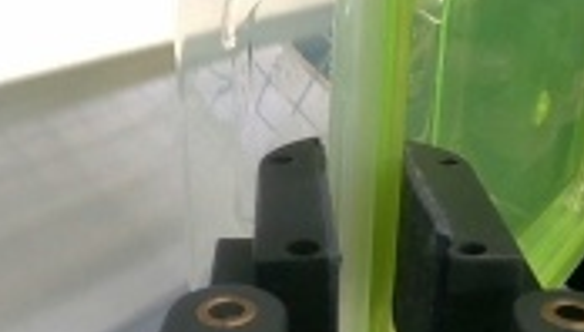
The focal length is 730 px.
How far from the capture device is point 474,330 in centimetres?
8.3

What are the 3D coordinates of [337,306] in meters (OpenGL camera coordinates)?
(0.005, -0.017, -0.084)

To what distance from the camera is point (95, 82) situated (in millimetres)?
475

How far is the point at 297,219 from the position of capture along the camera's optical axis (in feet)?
0.299

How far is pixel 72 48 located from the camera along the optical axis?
48.7cm

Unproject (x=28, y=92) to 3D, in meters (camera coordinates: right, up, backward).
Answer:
(-0.157, 0.043, -0.443)

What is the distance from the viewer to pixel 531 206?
0.221 m

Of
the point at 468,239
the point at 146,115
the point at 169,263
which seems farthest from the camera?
the point at 146,115

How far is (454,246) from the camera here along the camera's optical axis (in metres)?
0.083

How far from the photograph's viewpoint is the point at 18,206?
381 millimetres

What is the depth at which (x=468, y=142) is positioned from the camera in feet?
0.680

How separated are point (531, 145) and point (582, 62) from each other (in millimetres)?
28

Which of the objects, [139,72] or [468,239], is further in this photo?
[139,72]

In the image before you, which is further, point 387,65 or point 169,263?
point 169,263

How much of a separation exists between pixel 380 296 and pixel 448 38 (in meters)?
0.103

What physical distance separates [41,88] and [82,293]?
0.147 m

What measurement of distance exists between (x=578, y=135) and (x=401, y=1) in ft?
0.460

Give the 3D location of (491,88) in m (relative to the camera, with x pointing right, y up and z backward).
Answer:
(0.056, 0.021, -0.204)

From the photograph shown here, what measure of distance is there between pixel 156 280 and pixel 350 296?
0.294 meters

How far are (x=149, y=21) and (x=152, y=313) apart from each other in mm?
246

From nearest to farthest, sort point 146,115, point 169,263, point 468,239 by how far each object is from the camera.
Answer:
point 468,239
point 169,263
point 146,115

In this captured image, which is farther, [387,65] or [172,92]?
[172,92]

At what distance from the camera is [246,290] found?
0.258ft
